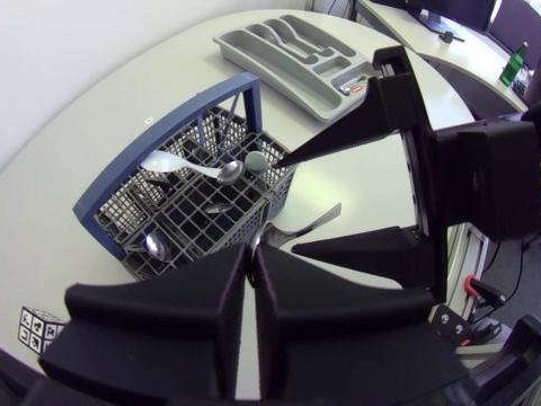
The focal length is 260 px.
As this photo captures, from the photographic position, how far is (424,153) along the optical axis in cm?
11.8

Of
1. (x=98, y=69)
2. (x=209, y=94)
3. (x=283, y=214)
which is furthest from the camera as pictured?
(x=98, y=69)

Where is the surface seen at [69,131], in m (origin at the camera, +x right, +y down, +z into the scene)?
(-0.459, -0.157, 0.435)

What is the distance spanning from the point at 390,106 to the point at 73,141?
583mm

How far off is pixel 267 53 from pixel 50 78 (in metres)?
0.552

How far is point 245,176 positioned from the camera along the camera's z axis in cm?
28.3

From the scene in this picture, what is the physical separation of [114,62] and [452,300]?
0.936m

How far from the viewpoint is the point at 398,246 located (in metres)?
0.130

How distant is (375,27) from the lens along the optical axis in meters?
0.959

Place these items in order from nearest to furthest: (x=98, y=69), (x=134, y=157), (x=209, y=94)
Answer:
(x=134, y=157), (x=209, y=94), (x=98, y=69)

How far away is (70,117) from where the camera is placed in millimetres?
453

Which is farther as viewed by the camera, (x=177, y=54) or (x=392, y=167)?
(x=177, y=54)

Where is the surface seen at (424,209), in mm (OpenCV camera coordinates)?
(88, 5, 127)

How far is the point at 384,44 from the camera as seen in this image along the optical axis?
0.690 m

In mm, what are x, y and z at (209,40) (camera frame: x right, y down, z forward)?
(-169, -463, 606)

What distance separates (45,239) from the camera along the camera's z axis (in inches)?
12.91

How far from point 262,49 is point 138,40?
0.365 metres

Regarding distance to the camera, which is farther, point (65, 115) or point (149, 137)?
point (65, 115)

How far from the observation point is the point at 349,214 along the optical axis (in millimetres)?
401

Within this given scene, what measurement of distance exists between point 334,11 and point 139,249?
1.477 meters

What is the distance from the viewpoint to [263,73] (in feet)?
1.580

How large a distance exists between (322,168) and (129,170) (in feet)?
1.097

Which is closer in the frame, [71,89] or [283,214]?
[283,214]
